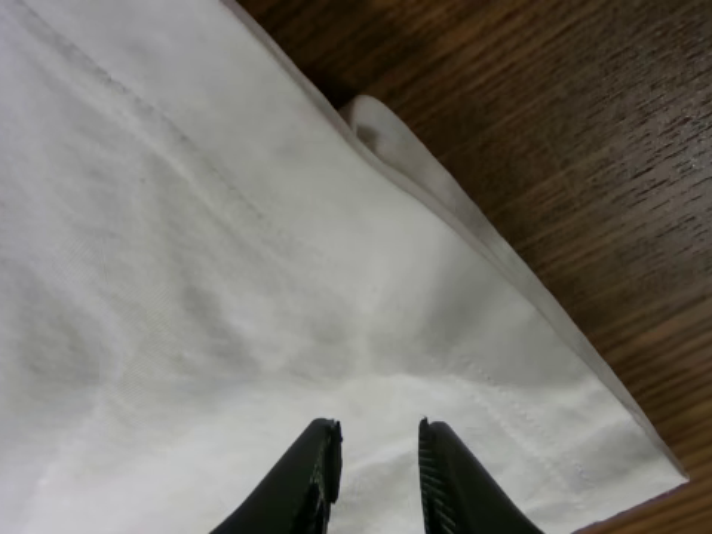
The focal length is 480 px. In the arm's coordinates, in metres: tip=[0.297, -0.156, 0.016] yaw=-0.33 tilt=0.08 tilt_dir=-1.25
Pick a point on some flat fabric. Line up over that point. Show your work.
Flat fabric: at (132, 267)
Going straight down, the gripper lands at: (374, 361)
Offset right in the image ≈ -0.052 m
Offset up in the image ≈ 0.026 m
Image right, in the arm's axes = (cos(yaw), sin(yaw)) = (cos(-0.33), sin(-0.33)) = (0.946, -0.324)
Image up, in the arm's axes = (-sin(yaw), cos(yaw)) = (0.324, 0.946)
Move = offset right × image right + offset up × image up = -0.052 × (0.946, -0.324) + 0.026 × (0.324, 0.946) = (-0.041, 0.041) m
New position = tip + move = (0.297, -0.156) + (-0.041, 0.041) = (0.256, -0.115) m
Distance to move = √((-0.041)² + 0.041²) = 0.058 m
Lined up before moving (within 0.02 m)? 0.058 ≥ 0.02, so no
